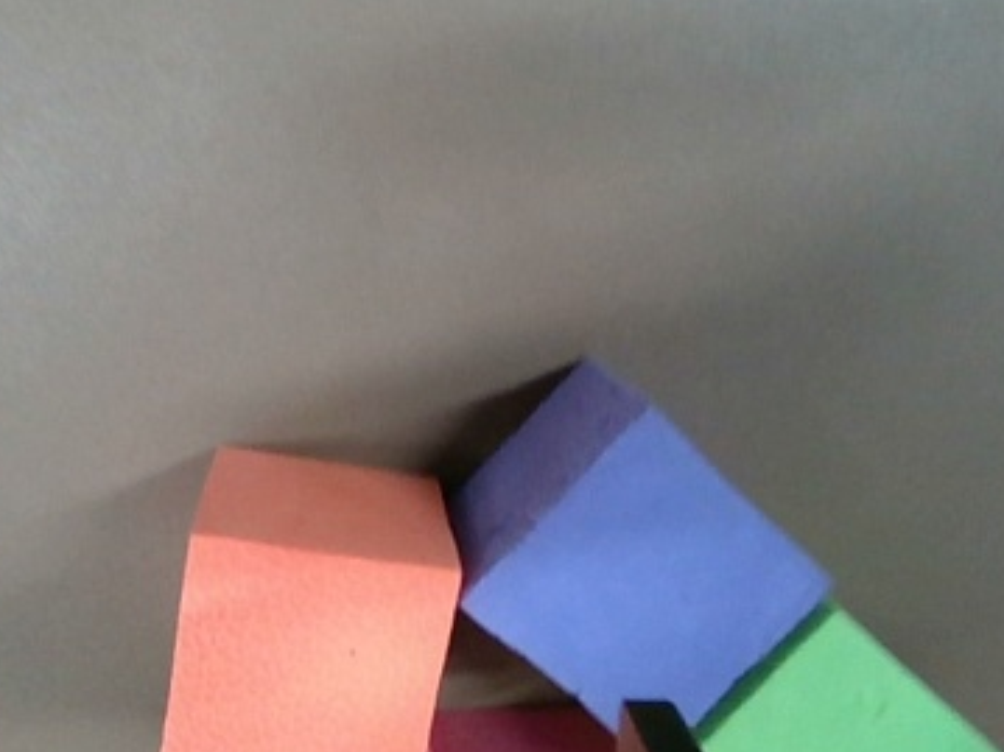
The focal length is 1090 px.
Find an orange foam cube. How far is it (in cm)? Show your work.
Pixel: (309, 627)
Opposite edges: (180, 613), (446, 648)
Apparent span = sqrt((446 - 180)**2 + (648 - 613)**2) = 268 px
True span ~ 5.8 cm
Depth = focal length * true span / apparent span = 1090 * 5.8 / 268 = 23.6 cm
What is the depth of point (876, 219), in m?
0.29
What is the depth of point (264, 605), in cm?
23.3
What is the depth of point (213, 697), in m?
0.24
